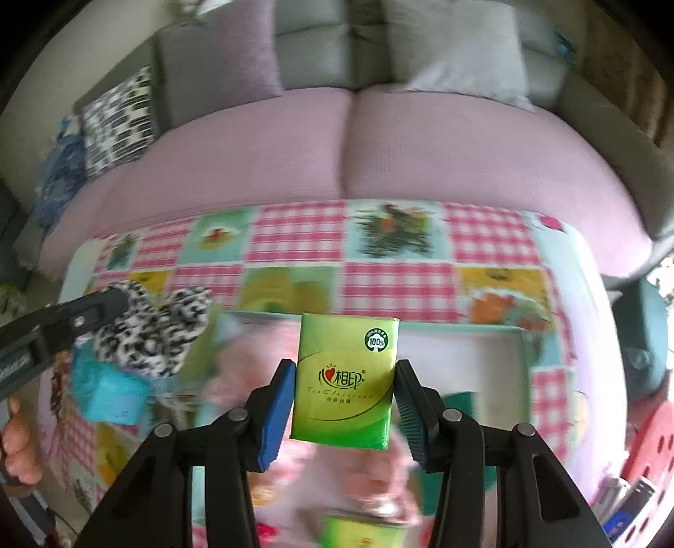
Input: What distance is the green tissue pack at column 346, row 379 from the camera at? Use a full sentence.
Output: The green tissue pack at column 346, row 379 is at a depth of 11.2 centimetres.
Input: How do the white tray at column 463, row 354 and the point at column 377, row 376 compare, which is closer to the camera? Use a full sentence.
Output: For the white tray at column 463, row 354 versus the point at column 377, row 376, closer to the camera is the point at column 377, row 376.
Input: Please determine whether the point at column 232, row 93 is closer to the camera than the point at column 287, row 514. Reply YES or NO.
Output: NO
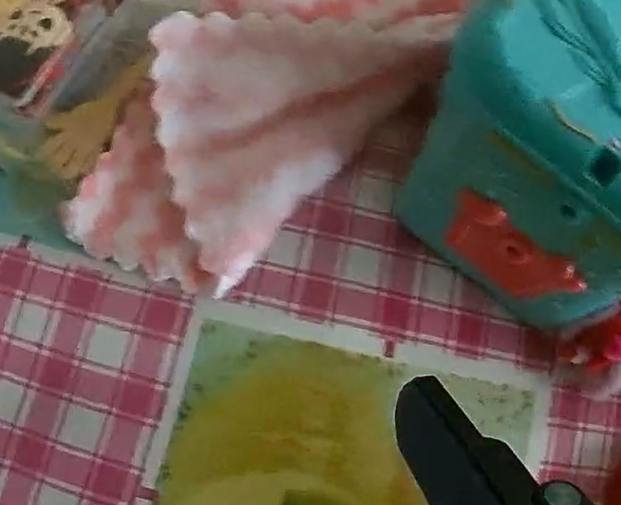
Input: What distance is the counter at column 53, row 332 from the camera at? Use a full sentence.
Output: The counter at column 53, row 332 is at a depth of 15.3 centimetres.
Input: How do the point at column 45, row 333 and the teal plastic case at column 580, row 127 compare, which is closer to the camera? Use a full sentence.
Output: For the point at column 45, row 333 versus the teal plastic case at column 580, row 127, closer to the camera is the teal plastic case at column 580, row 127.
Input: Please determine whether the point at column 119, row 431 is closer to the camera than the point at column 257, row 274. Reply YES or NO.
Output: YES
